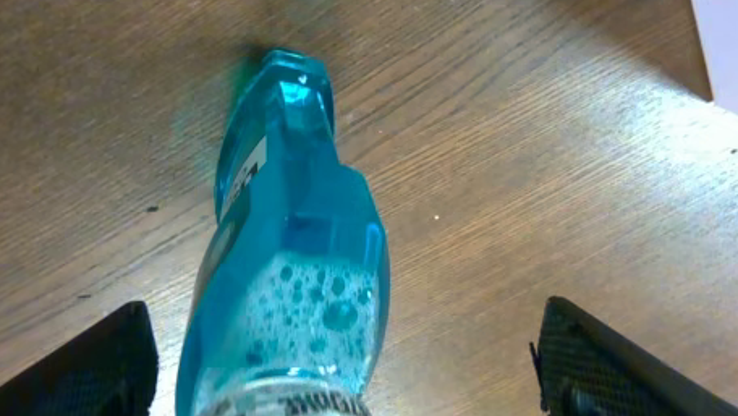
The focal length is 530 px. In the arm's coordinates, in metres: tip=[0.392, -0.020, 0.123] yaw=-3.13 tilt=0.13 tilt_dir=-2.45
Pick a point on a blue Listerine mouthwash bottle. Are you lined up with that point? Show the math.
Blue Listerine mouthwash bottle: pixel (290, 305)
Going straight down, the gripper lands at: (347, 326)
Gap right in the image ≈ -0.010 m
Gap up in the image ≈ 0.006 m
Image right, in the arm's axes = (cos(yaw), sin(yaw)) = (cos(-3.13), sin(-3.13)) = (-1.000, -0.012)
Image up, in the arm's axes = (-sin(yaw), cos(yaw)) = (0.012, -1.000)
Move = gap right × image right + gap up × image up = -0.010 × (-1.000, -0.012) + 0.006 × (0.012, -1.000) = (0.010, -0.006) m
Target = tip + move = (0.392, -0.020) + (0.010, -0.006) = (0.402, -0.026) m
Length of the move = √(0.010² + (-0.006)²) = 0.012 m
Lined up (within 0.02 m)? 0.012 < 0.02, so yes
